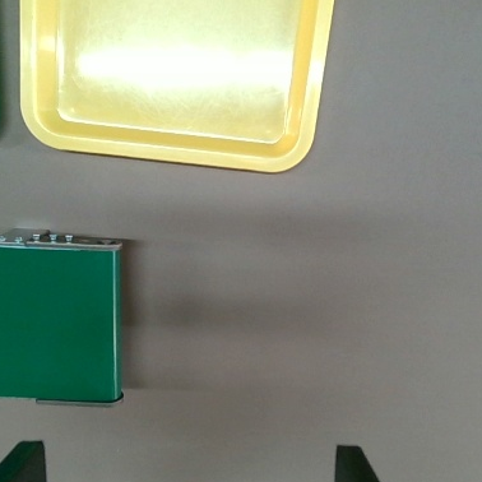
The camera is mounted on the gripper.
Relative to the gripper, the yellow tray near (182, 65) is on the left.
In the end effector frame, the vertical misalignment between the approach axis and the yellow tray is 8.7 inches up.
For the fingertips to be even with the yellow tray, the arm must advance 12.6 inches.
